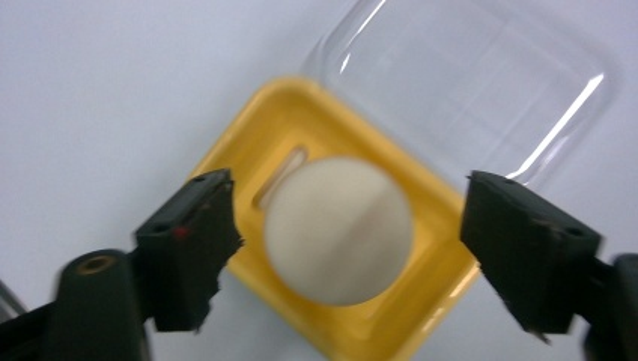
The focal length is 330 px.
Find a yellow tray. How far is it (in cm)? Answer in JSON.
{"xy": [294, 118], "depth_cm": 17.2}
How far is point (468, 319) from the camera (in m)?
0.171
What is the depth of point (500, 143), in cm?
17.4
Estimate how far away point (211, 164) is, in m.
0.148
